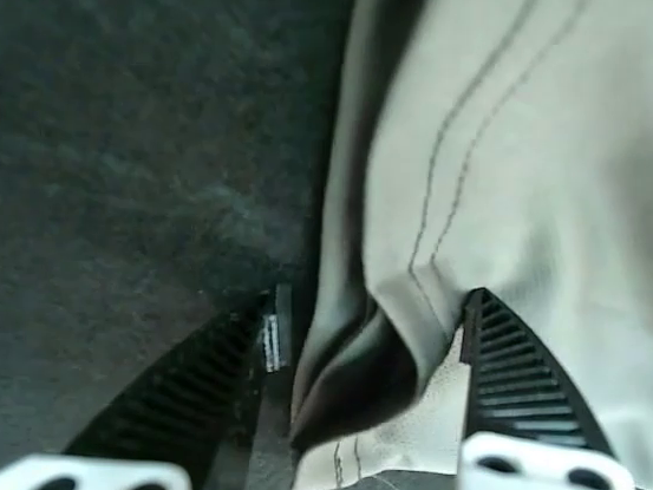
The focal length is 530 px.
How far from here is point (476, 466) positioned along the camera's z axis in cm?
7.7

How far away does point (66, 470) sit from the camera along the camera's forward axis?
73 mm

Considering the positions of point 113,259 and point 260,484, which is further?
point 260,484

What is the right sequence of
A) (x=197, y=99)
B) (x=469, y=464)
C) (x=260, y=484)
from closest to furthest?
(x=469, y=464) < (x=197, y=99) < (x=260, y=484)

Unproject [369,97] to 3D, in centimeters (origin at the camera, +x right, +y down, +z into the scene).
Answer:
(0.8, -2.9, 10.4)

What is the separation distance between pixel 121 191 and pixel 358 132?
0.053 metres

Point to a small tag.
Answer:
(271, 341)

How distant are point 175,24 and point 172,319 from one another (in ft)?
0.228

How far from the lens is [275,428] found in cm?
16.4

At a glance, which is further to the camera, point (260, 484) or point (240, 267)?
point (260, 484)

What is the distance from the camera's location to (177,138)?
0.111 m

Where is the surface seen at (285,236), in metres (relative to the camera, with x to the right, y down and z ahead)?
(-0.010, -0.002, 0.123)

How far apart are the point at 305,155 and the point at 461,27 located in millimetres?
40

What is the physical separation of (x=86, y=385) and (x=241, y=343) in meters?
0.063

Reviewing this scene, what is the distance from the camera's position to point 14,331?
135 mm

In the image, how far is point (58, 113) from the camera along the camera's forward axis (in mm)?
109

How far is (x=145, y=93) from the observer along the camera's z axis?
106 mm

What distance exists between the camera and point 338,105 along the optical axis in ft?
0.351
